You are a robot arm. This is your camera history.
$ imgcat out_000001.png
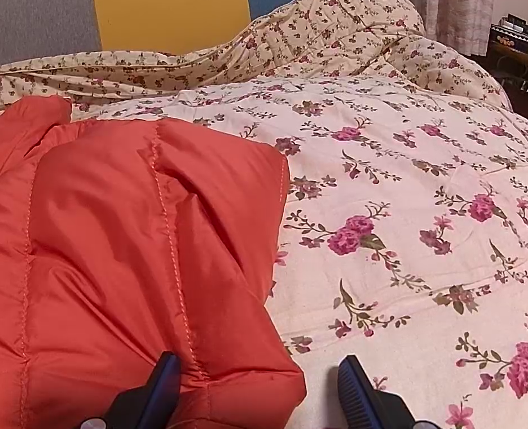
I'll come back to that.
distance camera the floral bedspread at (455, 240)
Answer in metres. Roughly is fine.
0.17 meters
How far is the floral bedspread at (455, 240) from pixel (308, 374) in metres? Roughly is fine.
0.12 meters
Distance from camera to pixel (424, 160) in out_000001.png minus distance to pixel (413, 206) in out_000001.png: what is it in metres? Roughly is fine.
0.04 meters
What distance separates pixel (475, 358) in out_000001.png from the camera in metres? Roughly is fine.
0.12 meters
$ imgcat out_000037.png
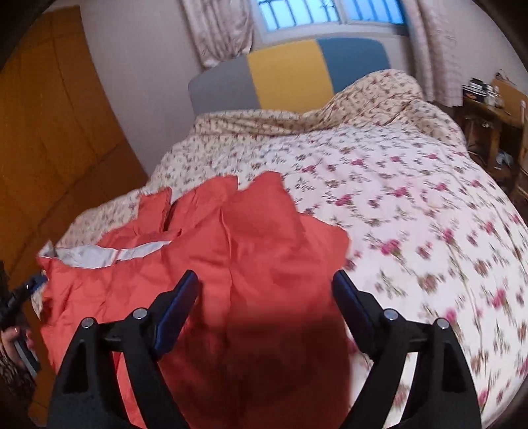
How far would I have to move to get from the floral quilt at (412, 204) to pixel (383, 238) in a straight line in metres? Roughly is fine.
0.09 meters
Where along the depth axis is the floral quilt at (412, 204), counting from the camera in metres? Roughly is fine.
0.25 meters
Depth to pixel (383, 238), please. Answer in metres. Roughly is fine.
0.23 meters
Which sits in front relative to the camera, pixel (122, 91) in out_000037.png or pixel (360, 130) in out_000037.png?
pixel (360, 130) in out_000037.png
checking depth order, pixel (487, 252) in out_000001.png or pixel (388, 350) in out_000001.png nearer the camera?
pixel (388, 350) in out_000001.png
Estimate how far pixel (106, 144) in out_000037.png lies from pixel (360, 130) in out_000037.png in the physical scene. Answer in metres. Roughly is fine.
1.83 meters
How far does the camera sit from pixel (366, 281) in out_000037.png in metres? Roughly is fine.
0.20 meters
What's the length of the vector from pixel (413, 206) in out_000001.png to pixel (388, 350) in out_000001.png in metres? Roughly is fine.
0.10 meters
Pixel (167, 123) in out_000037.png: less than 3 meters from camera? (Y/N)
Y
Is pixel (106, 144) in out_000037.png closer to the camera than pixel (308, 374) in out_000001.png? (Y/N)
N
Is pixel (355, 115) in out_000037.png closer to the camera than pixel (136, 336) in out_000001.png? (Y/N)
N
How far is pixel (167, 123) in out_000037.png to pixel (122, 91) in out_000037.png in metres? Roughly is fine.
0.57 meters
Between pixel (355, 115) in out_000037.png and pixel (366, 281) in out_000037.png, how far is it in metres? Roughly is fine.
0.93 meters
